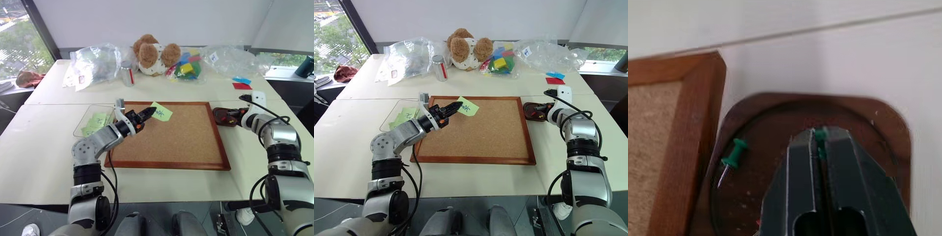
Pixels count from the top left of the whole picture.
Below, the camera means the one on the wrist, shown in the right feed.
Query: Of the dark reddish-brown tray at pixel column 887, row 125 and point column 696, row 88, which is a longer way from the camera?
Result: Point column 696, row 88
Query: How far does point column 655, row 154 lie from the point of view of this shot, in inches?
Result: 5.2 inches
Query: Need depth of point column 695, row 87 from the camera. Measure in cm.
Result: 14.5 centimetres
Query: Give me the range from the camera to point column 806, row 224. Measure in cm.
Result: 6.1 centimetres
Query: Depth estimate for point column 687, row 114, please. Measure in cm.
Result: 13.7 centimetres
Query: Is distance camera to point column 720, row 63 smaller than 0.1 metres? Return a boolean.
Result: False
